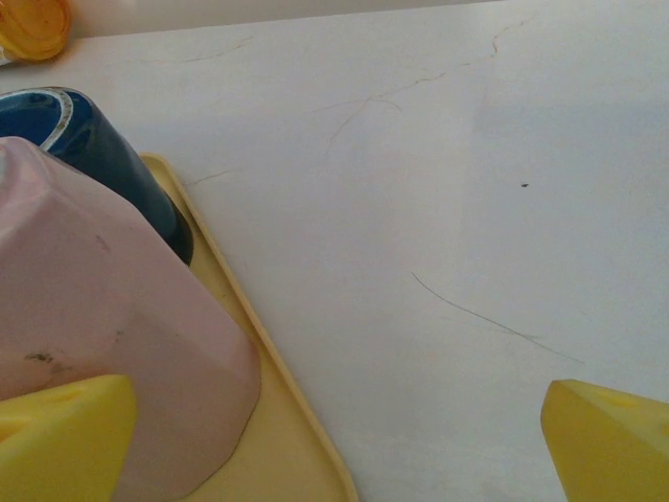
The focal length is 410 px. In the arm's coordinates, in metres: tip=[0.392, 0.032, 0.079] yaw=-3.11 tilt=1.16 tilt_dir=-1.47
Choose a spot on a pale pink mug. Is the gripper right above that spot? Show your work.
Pale pink mug: at (105, 345)
Where the gripper would land: (365, 462)
Error right in the picture ≈ -0.055 m
Error up in the picture ≈ 0.010 m
Picture right, in the arm's axes = (cos(yaw), sin(yaw)) = (cos(-3.11), sin(-3.11)) = (-1.000, -0.032)
Picture up, in the arm's axes = (-sin(yaw), cos(yaw)) = (0.032, -1.000)
Move = error right × picture right + error up × picture up = -0.055 × (-1.000, -0.032) + 0.010 × (0.032, -1.000) = (0.055, -0.008) m
New position = tip + move = (0.392, 0.032) + (0.055, -0.008) = (0.447, 0.024) m
Length of the move = √(0.055² + (-0.008)²) = 0.056 m
Lined up (within 0.02 m)? 0.056 ≥ 0.02, so no
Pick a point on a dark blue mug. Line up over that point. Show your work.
Dark blue mug: at (99, 147)
Where the gripper would land: (365, 462)
Error right in the picture ≈ -0.094 m
Error up in the picture ≈ 0.099 m
Picture right, in the arm's axes = (cos(yaw), sin(yaw)) = (cos(-3.11), sin(-3.11)) = (-1.000, -0.032)
Picture up, in the arm's axes = (-sin(yaw), cos(yaw)) = (0.032, -1.000)
Move = error right × picture right + error up × picture up = -0.094 × (-1.000, -0.032) + 0.099 × (0.032, -1.000) = (0.097, -0.096) m
New position = tip + move = (0.392, 0.032) + (0.097, -0.096) = (0.489, -0.064) m
Length of the move = √(0.097² + (-0.096)²) = 0.136 m
Lined up already (within 0.02 m)? 0.136 ≥ 0.02, so no
